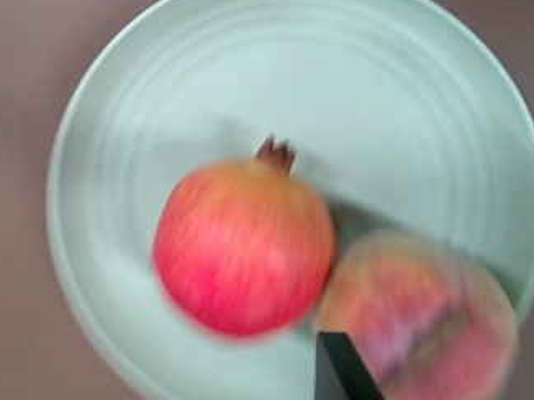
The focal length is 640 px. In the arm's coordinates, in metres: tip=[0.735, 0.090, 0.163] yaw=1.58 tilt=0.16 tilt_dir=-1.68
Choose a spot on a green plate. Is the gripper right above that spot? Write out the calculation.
Green plate: at (140, 95)
Going straight down, the gripper lands at: (186, 236)
Error right in the picture ≈ -0.029 m
Error up in the picture ≈ 0.054 m
Picture right, in the arm's axes = (cos(yaw), sin(yaw)) = (cos(1.58), sin(1.58)) = (-0.009, 1.000)
Picture up, in the arm's axes = (-sin(yaw), cos(yaw)) = (-1.000, -0.009)
Move = error right · picture right + error up · picture up = -0.029 · (-0.009, 1.000) + 0.054 · (-1.000, -0.009) = (-0.054, -0.029) m
New position = tip + move = (0.735, 0.090) + (-0.054, -0.029) = (0.681, 0.061) m
Distance to move = √((-0.054)² + (-0.029)²) = 0.061 m
Lined up (within 0.02 m)? 0.061 ≥ 0.02, so no
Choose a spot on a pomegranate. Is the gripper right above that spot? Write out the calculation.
Pomegranate: at (244, 246)
Going straight down, the gripper lands at: (186, 236)
Error right in the picture ≈ 0.024 m
Error up in the picture ≈ -0.003 m
Picture right, in the arm's axes = (cos(yaw), sin(yaw)) = (cos(1.58), sin(1.58)) = (-0.009, 1.000)
Picture up, in the arm's axes = (-sin(yaw), cos(yaw)) = (-1.000, -0.009)
Move = error right · picture right + error up · picture up = 0.024 · (-0.009, 1.000) + (-0.003) · (-1.000, -0.009) = (0.003, 0.024) m
New position = tip + move = (0.735, 0.090) + (0.003, 0.024) = (0.738, 0.114) m
Distance to move = √(0.003² + 0.024²) = 0.024 m
Lined up (within 0.02 m)? 0.024 ≥ 0.02, so no
